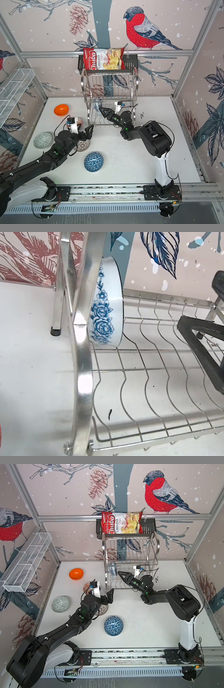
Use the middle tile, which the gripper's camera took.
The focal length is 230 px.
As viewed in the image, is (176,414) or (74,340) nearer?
(74,340)

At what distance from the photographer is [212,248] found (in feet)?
1.863

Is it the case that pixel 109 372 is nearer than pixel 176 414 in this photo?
No

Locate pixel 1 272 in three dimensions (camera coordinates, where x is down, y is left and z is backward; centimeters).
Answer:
(-13.4, 21.2, -51.0)

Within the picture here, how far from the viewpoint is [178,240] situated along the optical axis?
0.541 metres

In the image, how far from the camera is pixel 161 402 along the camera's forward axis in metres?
0.361

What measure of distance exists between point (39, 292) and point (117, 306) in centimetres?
25.5

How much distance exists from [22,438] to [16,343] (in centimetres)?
14.4

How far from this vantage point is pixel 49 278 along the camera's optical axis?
0.538 metres

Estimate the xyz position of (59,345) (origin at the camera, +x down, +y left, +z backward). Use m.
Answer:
(0.002, 0.079, -0.397)

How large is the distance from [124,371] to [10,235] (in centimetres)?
32.1

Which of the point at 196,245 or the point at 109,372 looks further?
the point at 196,245

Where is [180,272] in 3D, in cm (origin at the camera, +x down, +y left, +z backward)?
(-17.8, -18.5, -59.6)

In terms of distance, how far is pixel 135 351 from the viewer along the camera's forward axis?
43.0 centimetres

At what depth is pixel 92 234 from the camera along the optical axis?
15.6 cm

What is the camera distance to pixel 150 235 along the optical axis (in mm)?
523

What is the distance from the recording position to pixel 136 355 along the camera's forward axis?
0.423 metres

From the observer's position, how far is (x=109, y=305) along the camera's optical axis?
0.278 meters

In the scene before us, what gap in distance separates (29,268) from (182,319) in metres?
0.391

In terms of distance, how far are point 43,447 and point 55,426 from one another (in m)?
0.026

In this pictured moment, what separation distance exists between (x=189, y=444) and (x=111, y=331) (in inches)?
7.33

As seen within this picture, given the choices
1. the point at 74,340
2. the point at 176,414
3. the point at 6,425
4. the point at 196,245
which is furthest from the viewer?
the point at 196,245

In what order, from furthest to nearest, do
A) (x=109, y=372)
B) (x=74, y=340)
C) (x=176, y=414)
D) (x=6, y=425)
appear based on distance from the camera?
(x=109, y=372) → (x=176, y=414) → (x=6, y=425) → (x=74, y=340)
